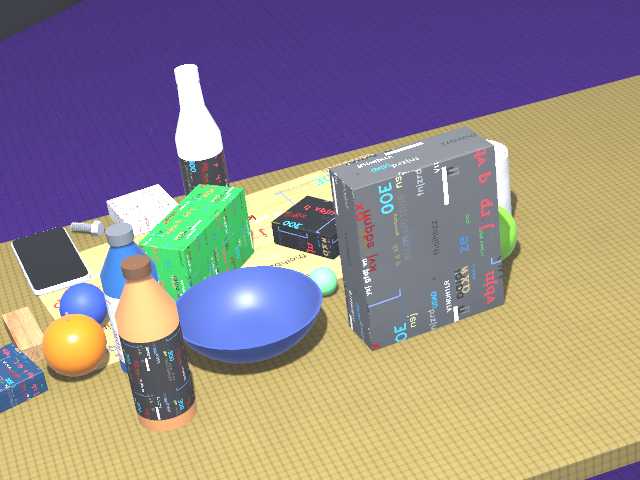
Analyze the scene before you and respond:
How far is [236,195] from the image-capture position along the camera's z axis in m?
1.709

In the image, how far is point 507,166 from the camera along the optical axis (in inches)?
66.96

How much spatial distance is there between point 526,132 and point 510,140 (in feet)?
0.108

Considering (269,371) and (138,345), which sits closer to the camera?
(138,345)

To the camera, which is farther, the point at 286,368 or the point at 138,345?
the point at 286,368

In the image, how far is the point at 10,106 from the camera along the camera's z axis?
4.358 m

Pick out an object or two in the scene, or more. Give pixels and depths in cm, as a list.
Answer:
- phone (50, 261): 179.9 cm
- ball (84, 302): 161.9 cm

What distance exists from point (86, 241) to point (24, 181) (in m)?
2.081

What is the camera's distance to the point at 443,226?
1.512m

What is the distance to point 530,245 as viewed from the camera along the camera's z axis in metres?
1.706

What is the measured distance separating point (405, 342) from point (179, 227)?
12.40 inches

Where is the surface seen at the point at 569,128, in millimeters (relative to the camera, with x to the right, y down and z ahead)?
(362, -162, 1979)

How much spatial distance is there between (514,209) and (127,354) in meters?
0.607

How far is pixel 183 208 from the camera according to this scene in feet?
5.561

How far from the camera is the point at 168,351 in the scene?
1.418 m

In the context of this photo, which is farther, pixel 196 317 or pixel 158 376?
pixel 196 317

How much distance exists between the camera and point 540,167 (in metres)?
1.884

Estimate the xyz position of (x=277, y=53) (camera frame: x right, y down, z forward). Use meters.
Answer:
(-0.140, -0.613, 4.480)
